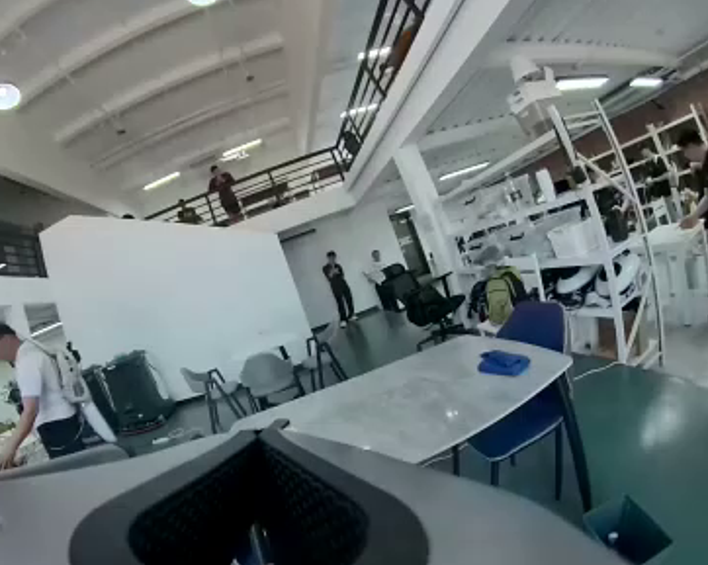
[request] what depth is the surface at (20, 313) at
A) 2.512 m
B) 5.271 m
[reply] A
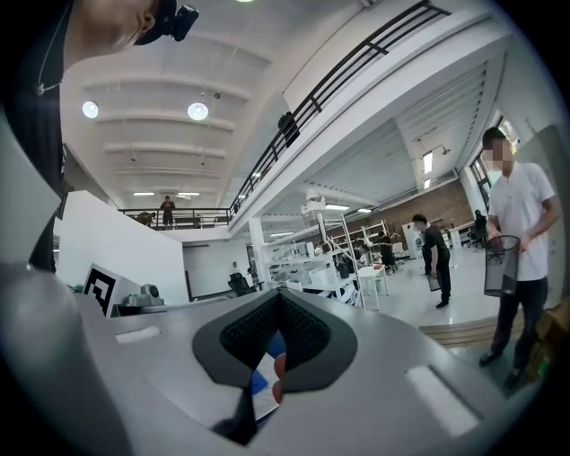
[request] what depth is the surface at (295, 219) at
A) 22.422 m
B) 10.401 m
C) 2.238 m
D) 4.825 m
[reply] D
